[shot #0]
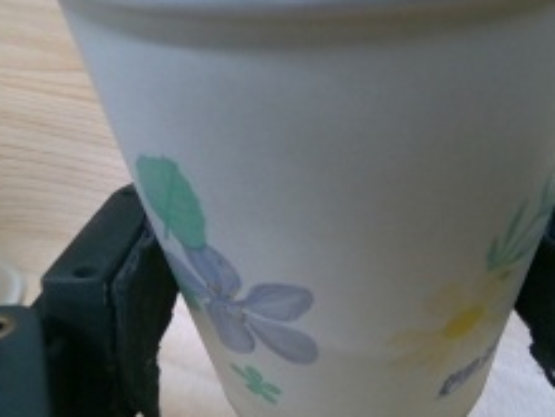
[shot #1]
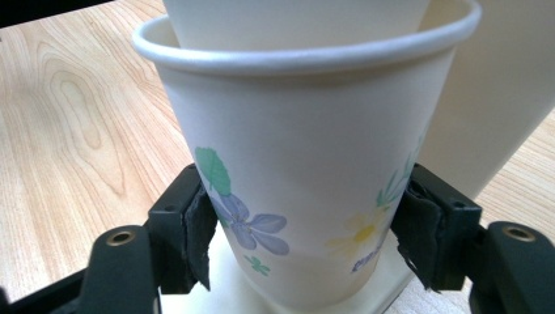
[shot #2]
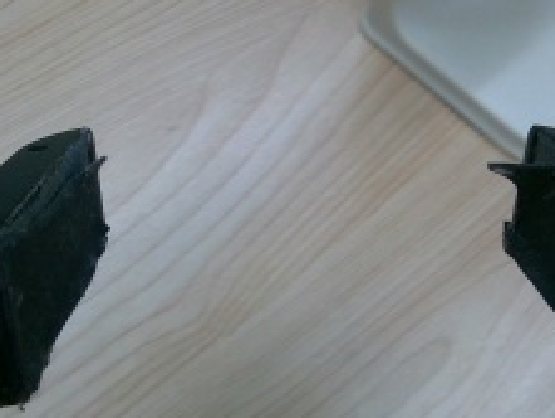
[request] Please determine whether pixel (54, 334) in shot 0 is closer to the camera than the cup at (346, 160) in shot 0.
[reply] No
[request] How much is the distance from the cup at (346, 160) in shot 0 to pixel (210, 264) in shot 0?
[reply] Approximately 0.024 metres
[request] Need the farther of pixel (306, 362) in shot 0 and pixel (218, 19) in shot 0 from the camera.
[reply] Pixel (306, 362) in shot 0
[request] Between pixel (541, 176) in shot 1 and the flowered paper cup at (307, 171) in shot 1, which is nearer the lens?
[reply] The flowered paper cup at (307, 171) in shot 1
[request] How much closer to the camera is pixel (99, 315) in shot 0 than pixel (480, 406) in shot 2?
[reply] 0.107 metres
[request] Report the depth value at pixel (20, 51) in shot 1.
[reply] Approximately 0.281 metres
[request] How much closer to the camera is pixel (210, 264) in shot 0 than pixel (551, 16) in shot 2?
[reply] 0.173 metres
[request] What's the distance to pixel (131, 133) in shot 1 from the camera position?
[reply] Approximately 0.195 metres
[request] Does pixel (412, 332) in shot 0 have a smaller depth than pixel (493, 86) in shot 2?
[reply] Yes
